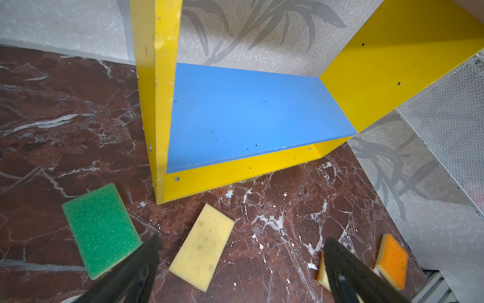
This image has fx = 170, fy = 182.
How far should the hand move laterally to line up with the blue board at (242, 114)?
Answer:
0.7 cm right.
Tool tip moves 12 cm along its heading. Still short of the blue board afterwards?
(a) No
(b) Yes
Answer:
b
